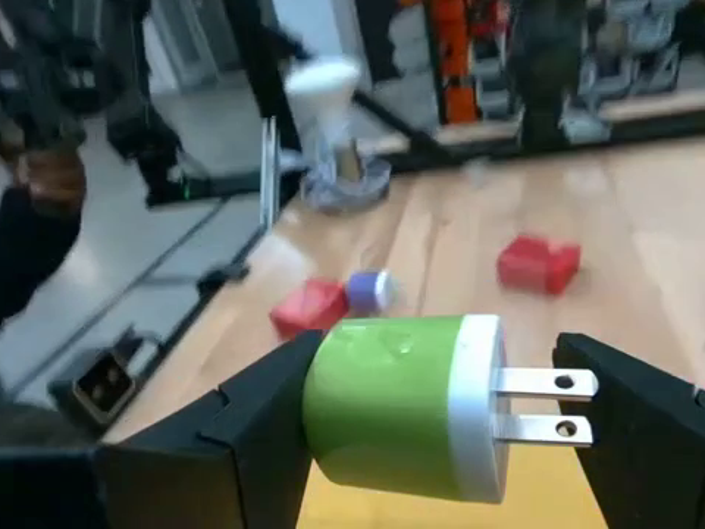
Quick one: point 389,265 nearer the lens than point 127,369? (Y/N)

N

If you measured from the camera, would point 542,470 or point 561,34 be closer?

point 542,470

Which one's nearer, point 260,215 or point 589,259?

point 589,259

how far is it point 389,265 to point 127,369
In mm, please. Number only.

249

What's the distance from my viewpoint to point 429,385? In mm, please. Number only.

80

